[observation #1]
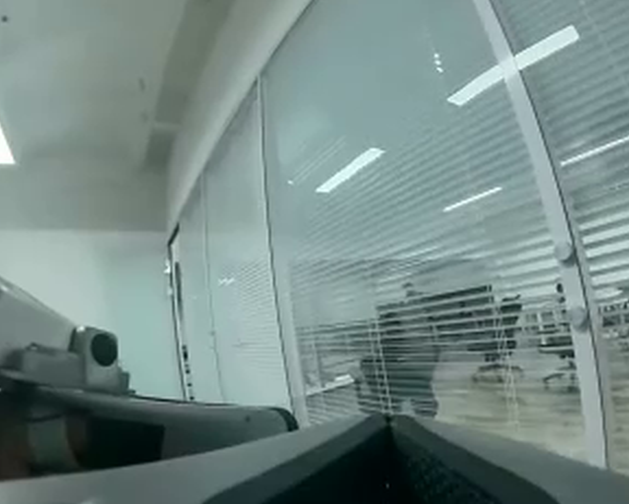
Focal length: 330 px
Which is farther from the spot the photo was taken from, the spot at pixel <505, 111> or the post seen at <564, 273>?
the spot at pixel <505, 111>

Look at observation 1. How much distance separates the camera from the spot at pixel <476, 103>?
approximately 49.0 centimeters

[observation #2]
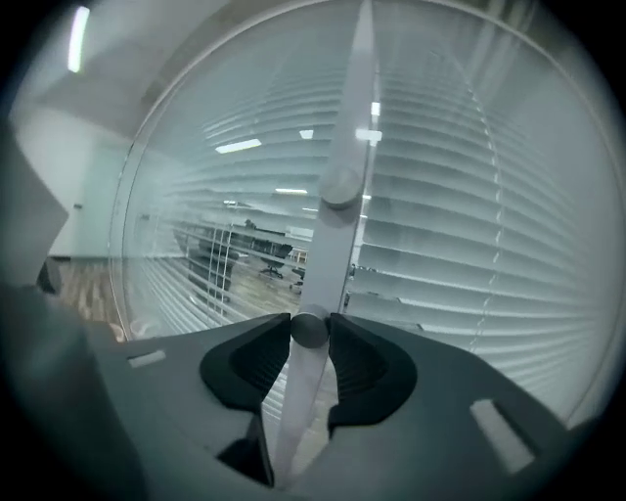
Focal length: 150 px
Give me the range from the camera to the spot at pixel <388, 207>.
approximately 11.9 centimeters

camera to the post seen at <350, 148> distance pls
approximately 11.8 centimeters

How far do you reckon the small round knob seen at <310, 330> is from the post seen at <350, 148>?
approximately 16.0 centimeters

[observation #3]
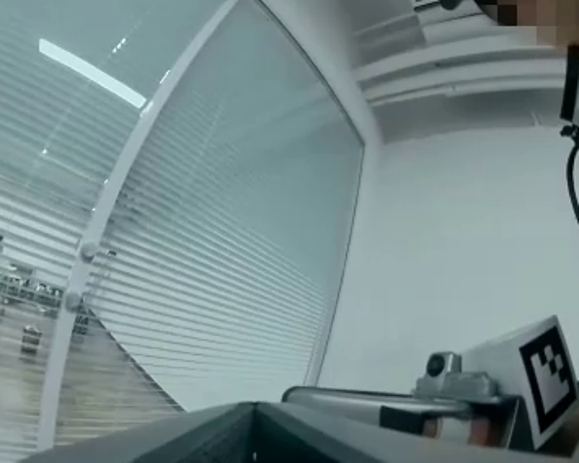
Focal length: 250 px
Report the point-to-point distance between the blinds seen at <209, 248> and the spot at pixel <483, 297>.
approximately 89.1 centimeters

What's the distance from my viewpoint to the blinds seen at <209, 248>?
approximately 53.8 centimeters

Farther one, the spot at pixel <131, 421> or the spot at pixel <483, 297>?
the spot at pixel <483, 297>

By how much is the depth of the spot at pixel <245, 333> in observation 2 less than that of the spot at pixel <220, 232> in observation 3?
50.2 centimeters

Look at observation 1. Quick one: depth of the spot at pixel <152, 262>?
approximately 329.8 centimeters

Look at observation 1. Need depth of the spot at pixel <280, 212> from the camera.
approximately 109.5 centimeters

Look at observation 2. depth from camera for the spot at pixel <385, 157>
approximately 11.9 centimeters

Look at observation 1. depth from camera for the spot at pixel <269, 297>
approximately 118.7 centimeters

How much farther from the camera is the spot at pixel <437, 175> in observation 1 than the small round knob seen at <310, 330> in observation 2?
46.3 centimeters

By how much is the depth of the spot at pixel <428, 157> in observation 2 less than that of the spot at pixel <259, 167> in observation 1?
114.5 centimeters

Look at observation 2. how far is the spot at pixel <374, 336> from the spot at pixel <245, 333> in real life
approximately 6.7 centimeters

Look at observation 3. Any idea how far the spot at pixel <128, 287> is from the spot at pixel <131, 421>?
approximately 28.4 centimeters

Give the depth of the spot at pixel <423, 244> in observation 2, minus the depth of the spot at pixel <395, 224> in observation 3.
-92.3 centimeters

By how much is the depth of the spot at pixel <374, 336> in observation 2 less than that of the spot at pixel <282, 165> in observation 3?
68.4 centimeters

